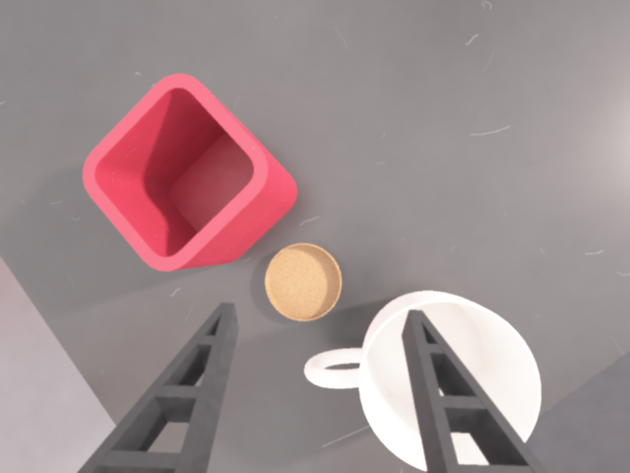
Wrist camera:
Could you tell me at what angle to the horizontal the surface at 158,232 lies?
Approx. 90 deg

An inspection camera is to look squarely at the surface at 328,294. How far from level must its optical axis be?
Approx. 90 deg

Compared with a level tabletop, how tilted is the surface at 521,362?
Approx. 89 deg

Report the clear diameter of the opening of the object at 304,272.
Approx. 2.3 inches

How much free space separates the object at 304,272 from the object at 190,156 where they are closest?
Approx. 0.8 inches

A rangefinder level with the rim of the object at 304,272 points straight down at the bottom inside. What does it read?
Approx. 0.3 inches

